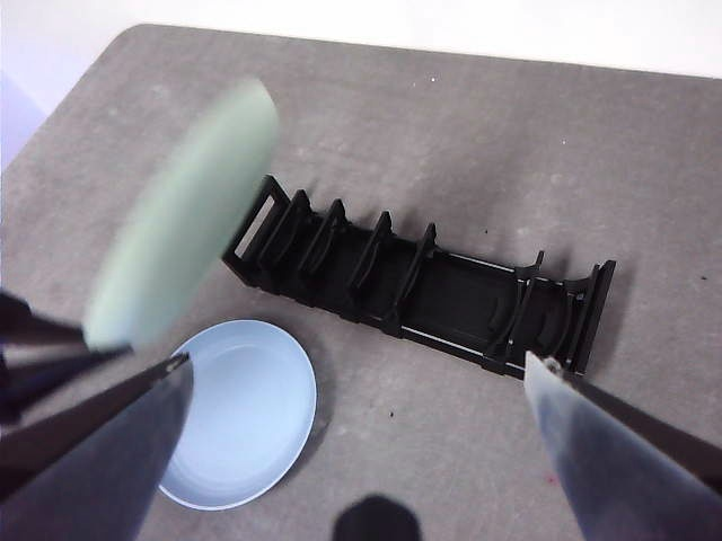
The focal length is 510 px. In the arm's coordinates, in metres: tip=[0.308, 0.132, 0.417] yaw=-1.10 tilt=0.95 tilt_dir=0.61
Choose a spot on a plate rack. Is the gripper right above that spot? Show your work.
Plate rack: pixel (423, 281)
Going straight down, the gripper lands at: (450, 528)
Gap right in the picture ≈ -0.010 m
Gap up in the picture ≈ 0.250 m
Picture right, in the arm's axes = (cos(yaw), sin(yaw)) = (cos(-1.10), sin(-1.10)) = (0.454, -0.891)
Picture up, in the arm's axes = (-sin(yaw), cos(yaw)) = (0.891, 0.454)
Move = gap right · picture right + gap up · picture up = -0.010 · (0.454, -0.891) + 0.250 · (0.891, 0.454) = (0.218, 0.122) m
New position = tip + move = (0.308, 0.132) + (0.218, 0.122) = (0.526, 0.254) m
Distance to move = √(0.218² + 0.122²) = 0.250 m
Lined up (within 0.02 m)? 0.250 ≥ 0.02, so no
